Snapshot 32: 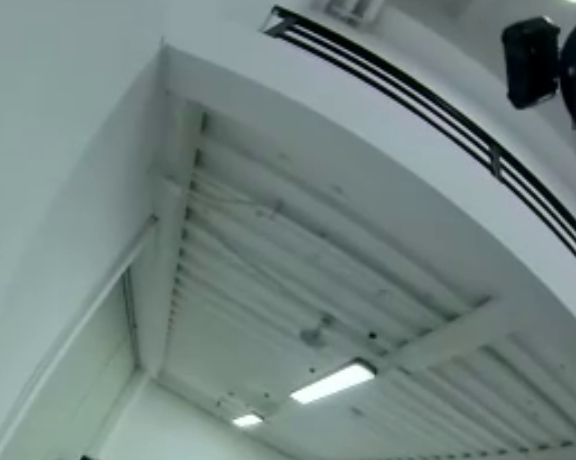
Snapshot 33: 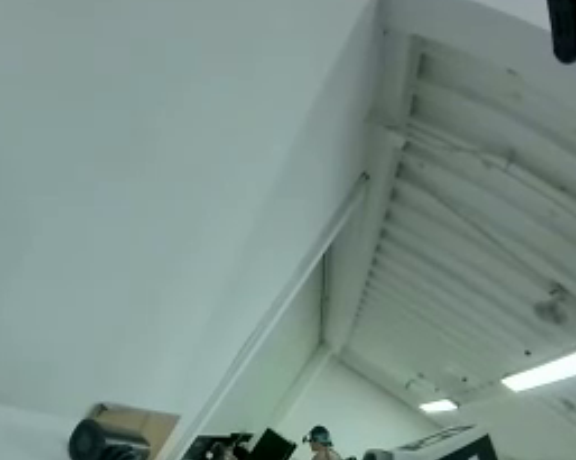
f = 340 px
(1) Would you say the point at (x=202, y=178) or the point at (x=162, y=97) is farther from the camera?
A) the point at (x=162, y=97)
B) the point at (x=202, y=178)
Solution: B
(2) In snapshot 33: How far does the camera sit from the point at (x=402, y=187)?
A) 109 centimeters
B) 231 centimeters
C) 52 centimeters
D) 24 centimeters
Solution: B
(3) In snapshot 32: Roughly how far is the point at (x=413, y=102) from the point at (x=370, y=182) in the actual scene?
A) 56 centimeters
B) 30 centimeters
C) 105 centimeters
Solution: C
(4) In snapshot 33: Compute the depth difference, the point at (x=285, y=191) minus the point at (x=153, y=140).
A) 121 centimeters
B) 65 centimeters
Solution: B
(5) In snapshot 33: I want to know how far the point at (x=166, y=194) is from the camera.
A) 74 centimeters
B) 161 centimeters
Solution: A
